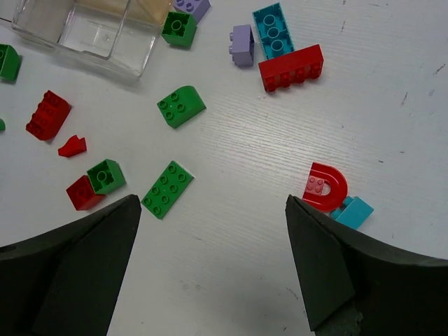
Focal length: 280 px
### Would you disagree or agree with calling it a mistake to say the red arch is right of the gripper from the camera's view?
disagree

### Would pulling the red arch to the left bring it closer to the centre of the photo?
yes

